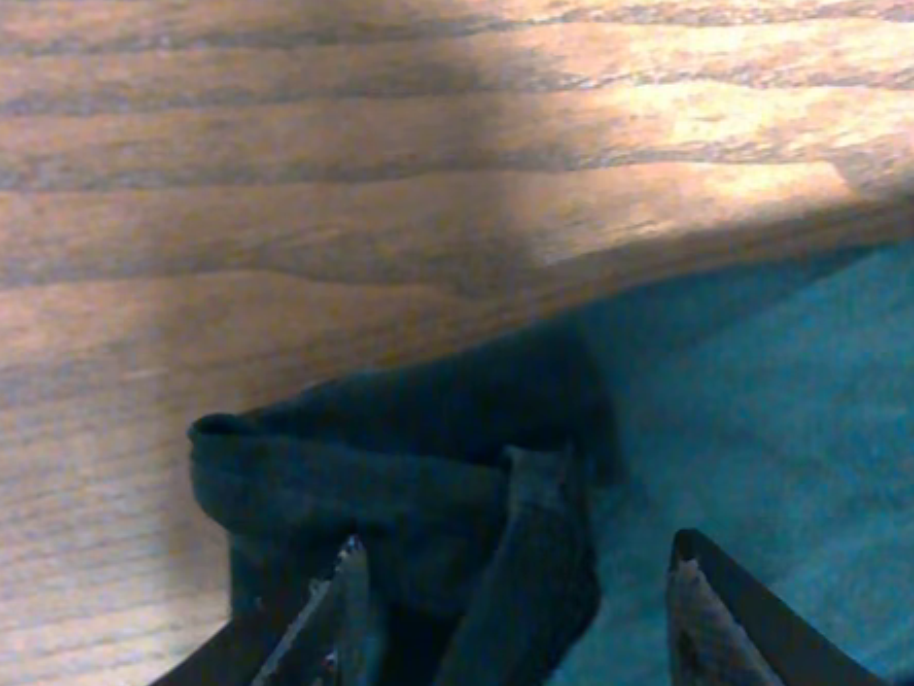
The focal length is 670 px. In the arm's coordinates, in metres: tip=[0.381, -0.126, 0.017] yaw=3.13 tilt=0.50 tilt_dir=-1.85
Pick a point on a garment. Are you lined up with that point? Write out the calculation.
Garment: pixel (871, 410)
Where the gripper would land: (482, 530)
Gap right in the image ≈ 0.073 m
Gap up in the image ≈ 0.019 m
Image right, in the arm's axes = (cos(yaw), sin(yaw)) = (cos(3.13), sin(3.13)) = (-1.000, 0.012)
Image up, in the arm's axes = (-sin(yaw), cos(yaw)) = (-0.012, -1.000)
Move = gap right × image right + gap up × image up = 0.073 × (-1.000, 0.012) + 0.019 × (-0.012, -1.000) = (-0.073, -0.018) m
Target = tip + move = (0.381, -0.126) + (-0.073, -0.018) = (0.308, -0.144) m
Length of the move = √((-0.073)² + (-0.018)²) = 0.075 m
Lined up (within 0.02 m)? 0.075 ≥ 0.02, so no
